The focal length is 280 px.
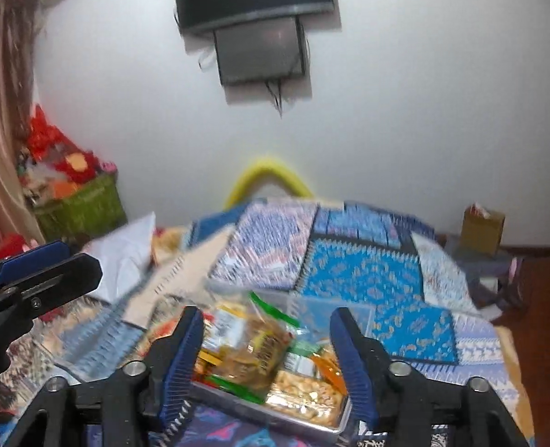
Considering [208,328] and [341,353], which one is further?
[208,328]

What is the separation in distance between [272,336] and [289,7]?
1259 mm

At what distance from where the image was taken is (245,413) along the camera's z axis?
0.264 m

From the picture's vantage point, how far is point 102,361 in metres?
0.378

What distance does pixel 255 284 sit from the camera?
0.489m

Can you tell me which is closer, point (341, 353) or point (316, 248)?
point (341, 353)

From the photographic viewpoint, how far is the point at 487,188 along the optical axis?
1.196m

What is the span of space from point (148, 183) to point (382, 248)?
147.1 centimetres

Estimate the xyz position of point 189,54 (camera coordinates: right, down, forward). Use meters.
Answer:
(-0.421, -0.862, 1.206)

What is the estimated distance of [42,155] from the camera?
1.422m

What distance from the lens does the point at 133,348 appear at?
0.398 m

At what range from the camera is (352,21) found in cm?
100.2

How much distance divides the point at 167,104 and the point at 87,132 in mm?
669

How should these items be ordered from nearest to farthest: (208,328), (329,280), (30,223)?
(208,328) < (329,280) < (30,223)

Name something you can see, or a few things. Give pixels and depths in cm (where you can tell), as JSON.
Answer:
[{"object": "clear plastic box", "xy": [268, 407]}, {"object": "cardboard box", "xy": [482, 223], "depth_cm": 100.2}, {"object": "orange rice cracker pack", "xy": [326, 366], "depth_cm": 24.5}, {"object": "green basket", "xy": [80, 212], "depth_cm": 130.9}]

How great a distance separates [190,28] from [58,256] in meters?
1.343

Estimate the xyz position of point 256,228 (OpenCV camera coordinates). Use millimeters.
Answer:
(-39, 11, 607)

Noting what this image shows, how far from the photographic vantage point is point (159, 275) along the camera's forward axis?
57.6cm
